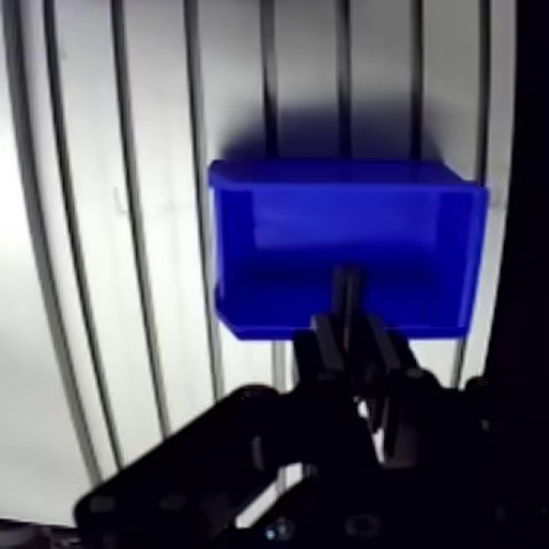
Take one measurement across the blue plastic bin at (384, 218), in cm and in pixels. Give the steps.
Real size: about 17.0 cm
Edge pixels: (218, 250), (481, 250)
Size in pixels = 481 - 218 = 263 px
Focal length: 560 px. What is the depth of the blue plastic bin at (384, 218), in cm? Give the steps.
Depth = focal length * real size / size in pixels = 560 * 17.0 / 263 = 36.2 cm
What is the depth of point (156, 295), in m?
0.424
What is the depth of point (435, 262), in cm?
39.4
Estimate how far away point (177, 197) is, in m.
0.393
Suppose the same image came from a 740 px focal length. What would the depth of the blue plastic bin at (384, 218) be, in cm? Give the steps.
Depth = focal length * real size / size in pixels = 740 * 17.0 / 263 = 47.8 cm
